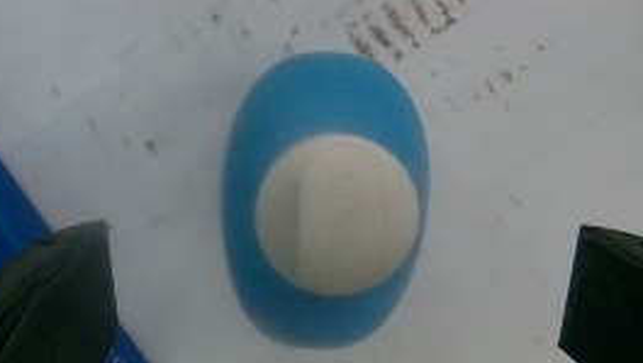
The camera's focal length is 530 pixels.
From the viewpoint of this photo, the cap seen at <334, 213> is 10.0cm away.
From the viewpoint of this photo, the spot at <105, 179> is 28.5cm away.
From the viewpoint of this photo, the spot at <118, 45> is 27.6cm away.
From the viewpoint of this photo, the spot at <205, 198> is 29.1cm away.
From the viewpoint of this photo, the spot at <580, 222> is 31.4cm away.
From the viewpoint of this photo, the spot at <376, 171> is 10.1cm away.
